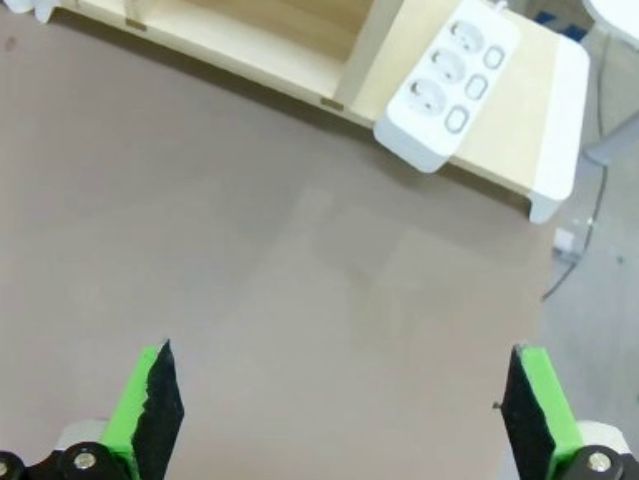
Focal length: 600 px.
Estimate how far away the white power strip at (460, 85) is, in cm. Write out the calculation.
Real size ≈ 6.9 cm
Endpoints: (420, 58), (484, 102)
Size in pixels = sqrt((484 - 420)^2 + (102 - 58)^2) = 78 px
Distance from the camera = focal length * real size / size in pixels = 600 * 6.9 / 78 = 53.1 cm
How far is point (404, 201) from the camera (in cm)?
56.9
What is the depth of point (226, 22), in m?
0.52
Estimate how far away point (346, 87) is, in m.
0.49
